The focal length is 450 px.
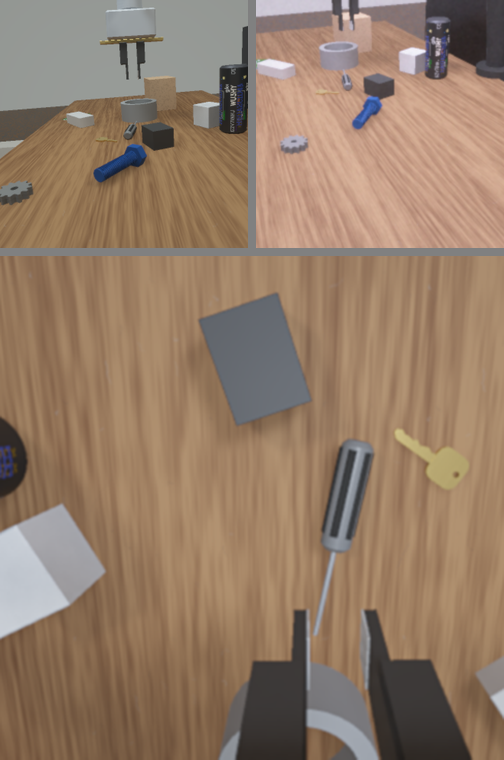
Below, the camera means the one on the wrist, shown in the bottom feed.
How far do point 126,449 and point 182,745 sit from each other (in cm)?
20.8

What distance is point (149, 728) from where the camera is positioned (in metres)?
0.326

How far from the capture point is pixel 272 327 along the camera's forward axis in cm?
22.0

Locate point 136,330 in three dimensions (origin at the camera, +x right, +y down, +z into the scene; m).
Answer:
(-0.063, -0.099, 0.262)

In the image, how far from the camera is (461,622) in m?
0.285

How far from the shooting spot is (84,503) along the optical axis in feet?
0.950

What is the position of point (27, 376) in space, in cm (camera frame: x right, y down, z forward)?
(-12.5, -7.4, 27.4)

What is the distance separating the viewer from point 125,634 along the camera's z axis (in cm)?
30.9

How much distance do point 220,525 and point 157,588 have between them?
0.059 meters

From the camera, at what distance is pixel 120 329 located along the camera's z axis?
26.3 centimetres

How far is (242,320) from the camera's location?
0.723ft

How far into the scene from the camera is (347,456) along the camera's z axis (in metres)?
0.248

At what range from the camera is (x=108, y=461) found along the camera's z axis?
0.282 metres

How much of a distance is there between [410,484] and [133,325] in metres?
0.184

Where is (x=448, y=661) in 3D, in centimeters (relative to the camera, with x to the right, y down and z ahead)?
(13.5, 10.5, 29.3)
